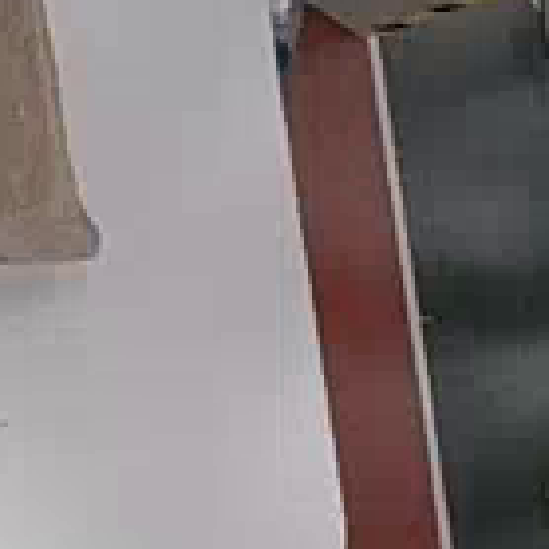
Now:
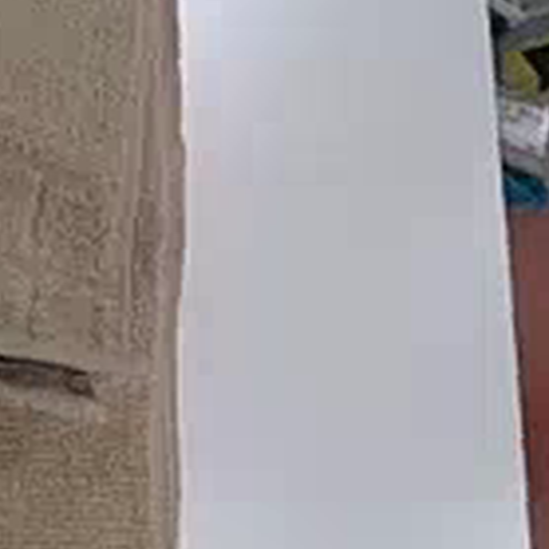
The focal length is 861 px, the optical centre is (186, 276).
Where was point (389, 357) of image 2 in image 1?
[183, 31]
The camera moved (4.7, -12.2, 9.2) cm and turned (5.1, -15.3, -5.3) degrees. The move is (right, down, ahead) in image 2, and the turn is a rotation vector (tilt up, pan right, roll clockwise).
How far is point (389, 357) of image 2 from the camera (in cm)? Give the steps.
Match in image 1: (183, 31)
Lens distortion: small
With the camera's turn undone = (183, 31) rotated by (-5.1, 15.3, 5.3) degrees = (436, 116)
Shift in y = 116 - 357 = -241 px
Pixels from centre = 116 - 276 = -160 px
Depth = (focal length * move down - pixels from centre * move ahead) / shift = (861 * (-12.2) - (-160) * 9.2) / (-241) = (-10504.2 - (-1472)) / (-241) = -9032.2 / (-241) = 37.5 cm
